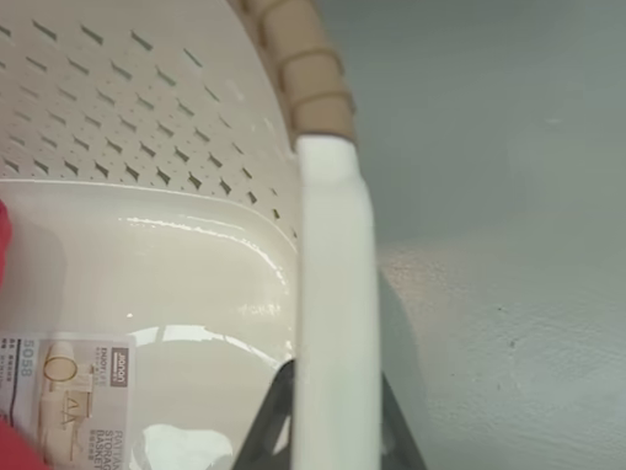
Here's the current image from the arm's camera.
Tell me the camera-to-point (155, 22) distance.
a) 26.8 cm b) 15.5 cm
b
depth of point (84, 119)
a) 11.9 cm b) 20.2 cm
b
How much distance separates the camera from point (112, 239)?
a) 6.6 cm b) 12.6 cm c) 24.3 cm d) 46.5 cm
c
